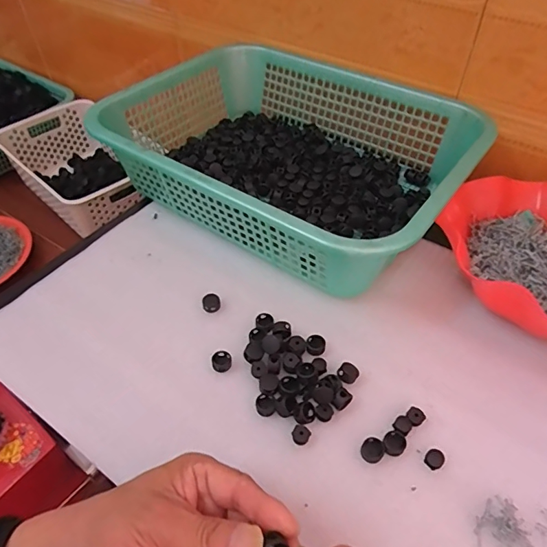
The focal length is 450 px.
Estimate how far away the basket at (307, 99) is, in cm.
51.7
